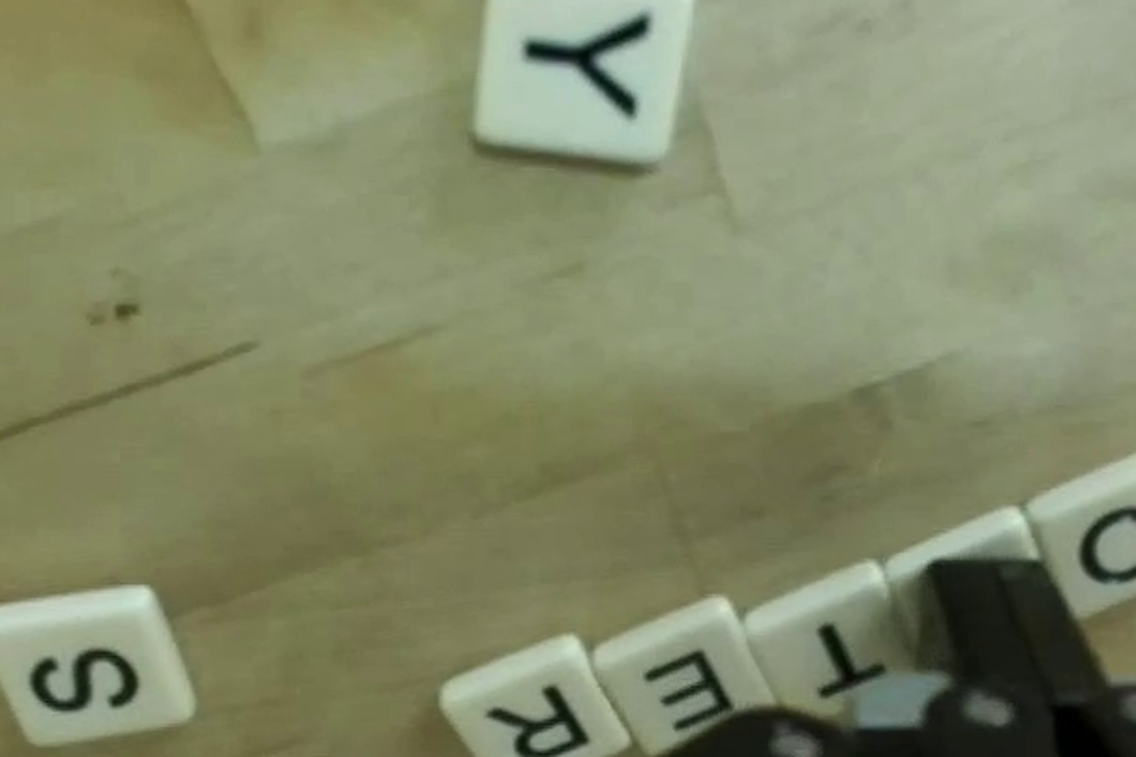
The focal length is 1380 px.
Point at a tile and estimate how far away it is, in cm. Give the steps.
Position in the image: (591, 8)
Edge pixels: (484, 36), (682, 67)
Size in pixels = √((682 − 484)² + (67 − 36)²) = 200 px
True size ≈ 1.9 cm
Depth = focal length × true size / size in pixels = 1380 × 1.9 / 200 = 13.1 cm
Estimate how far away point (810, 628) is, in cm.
17.2
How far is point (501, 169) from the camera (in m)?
0.14
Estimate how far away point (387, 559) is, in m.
0.16
